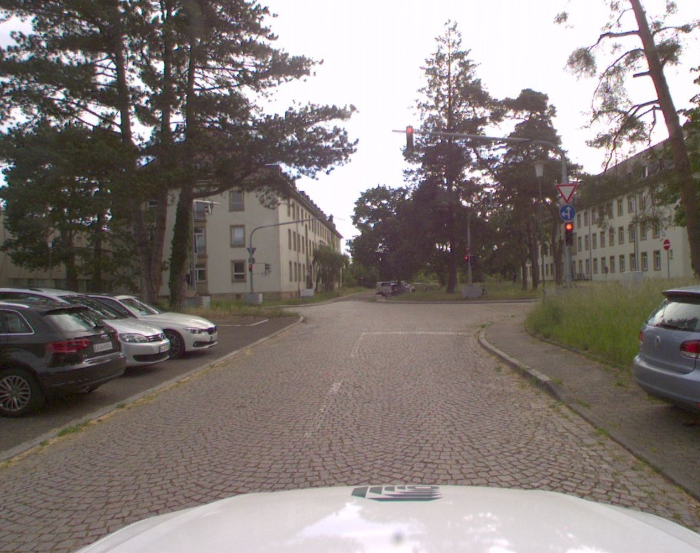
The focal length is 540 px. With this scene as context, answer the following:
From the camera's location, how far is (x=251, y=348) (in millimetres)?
14784

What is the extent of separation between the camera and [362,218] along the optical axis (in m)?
64.0

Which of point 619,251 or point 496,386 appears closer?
point 496,386

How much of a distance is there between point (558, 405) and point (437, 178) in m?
43.0

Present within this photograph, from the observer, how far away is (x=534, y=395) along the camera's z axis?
7.08 metres

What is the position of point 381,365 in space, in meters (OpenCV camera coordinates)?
(0.62, 1.63, 9.95)

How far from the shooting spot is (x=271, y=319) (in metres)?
24.0

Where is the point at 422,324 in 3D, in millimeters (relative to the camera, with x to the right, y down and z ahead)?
(2652, 1724, 19066)

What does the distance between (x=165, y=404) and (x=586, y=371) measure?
20.2ft

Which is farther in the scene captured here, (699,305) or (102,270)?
(102,270)

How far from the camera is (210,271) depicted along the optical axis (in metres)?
54.4

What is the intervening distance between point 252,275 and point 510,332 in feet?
107

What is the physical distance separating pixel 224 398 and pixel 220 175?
19177 millimetres

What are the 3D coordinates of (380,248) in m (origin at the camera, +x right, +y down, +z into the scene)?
(3.62, -3.11, 59.74)

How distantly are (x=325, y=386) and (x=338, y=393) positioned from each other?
58 centimetres

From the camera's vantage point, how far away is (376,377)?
28.2ft

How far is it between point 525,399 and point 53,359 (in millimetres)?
6090

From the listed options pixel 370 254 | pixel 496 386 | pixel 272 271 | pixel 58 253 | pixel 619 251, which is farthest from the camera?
pixel 619 251

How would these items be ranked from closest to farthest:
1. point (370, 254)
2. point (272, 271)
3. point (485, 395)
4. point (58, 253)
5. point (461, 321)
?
1. point (485, 395)
2. point (461, 321)
3. point (58, 253)
4. point (272, 271)
5. point (370, 254)

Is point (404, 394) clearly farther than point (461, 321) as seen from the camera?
No

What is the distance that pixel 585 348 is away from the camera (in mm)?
9875

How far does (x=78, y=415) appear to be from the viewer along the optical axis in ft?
23.4

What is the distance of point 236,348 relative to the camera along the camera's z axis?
1446 cm
